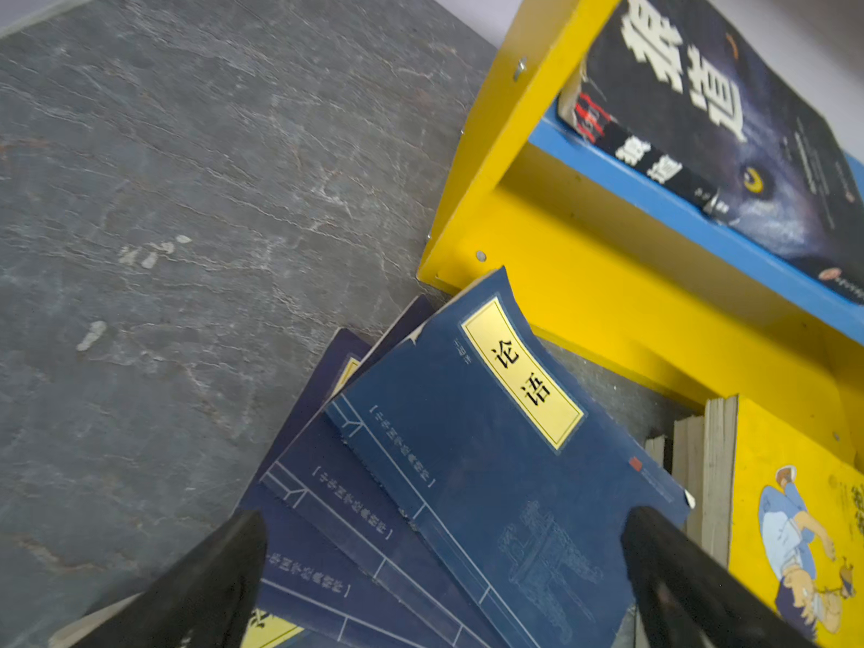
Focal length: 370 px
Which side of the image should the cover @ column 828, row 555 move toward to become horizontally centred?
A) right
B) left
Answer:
B
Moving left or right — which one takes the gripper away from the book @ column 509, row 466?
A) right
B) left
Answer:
B
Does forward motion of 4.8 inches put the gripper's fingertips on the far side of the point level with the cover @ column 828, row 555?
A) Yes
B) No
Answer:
A
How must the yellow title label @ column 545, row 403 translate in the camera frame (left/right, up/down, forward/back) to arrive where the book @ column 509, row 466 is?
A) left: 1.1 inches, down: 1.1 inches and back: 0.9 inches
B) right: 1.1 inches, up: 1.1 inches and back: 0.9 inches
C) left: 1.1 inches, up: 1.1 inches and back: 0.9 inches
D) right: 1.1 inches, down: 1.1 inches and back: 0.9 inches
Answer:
A
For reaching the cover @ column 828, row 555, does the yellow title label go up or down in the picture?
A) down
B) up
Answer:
A
